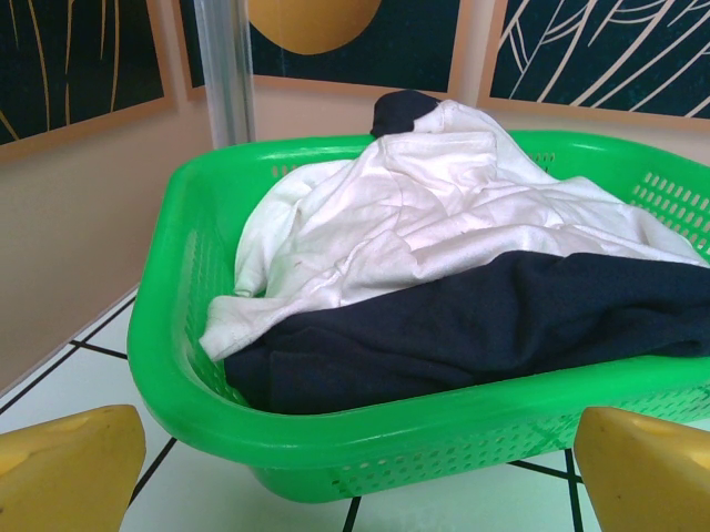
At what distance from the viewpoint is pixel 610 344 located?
0.510ft

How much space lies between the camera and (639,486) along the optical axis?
0.075 m

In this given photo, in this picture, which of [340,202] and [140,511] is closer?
[140,511]

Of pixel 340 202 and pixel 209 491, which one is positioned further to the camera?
pixel 340 202

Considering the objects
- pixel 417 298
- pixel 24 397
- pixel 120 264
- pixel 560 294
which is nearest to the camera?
pixel 560 294

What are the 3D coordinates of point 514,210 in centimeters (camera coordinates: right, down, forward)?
(10.0, -3.6, 27.1)

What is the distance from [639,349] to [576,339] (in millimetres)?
20

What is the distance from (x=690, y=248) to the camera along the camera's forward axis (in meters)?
0.291

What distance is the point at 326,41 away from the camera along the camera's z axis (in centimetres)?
44.8

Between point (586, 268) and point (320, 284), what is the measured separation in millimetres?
120

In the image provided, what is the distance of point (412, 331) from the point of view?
7.13 inches

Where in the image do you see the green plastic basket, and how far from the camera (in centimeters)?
(155, 333), 15.2 centimeters

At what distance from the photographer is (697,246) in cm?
31.1

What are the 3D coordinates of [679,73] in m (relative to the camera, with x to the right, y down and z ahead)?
(0.283, -0.169, 0.377)

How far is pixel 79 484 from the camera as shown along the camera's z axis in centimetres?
7.4

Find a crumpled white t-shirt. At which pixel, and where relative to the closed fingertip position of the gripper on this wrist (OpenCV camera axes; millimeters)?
(422, 211), offset (43, -72, 191)

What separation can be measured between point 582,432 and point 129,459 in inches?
3.74

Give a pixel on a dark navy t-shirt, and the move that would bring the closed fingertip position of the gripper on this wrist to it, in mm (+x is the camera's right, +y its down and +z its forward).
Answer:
(477, 333), offset (47, -9, 77)

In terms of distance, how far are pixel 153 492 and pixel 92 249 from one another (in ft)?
0.766

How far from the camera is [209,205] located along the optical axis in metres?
0.289
